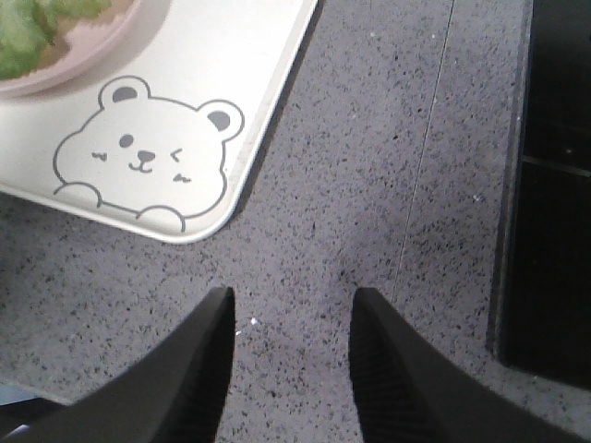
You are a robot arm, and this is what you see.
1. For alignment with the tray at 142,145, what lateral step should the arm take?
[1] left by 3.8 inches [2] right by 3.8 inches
[1] left by 3.8 inches
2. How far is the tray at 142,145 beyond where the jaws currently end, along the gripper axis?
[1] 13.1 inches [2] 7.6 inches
[2] 7.6 inches
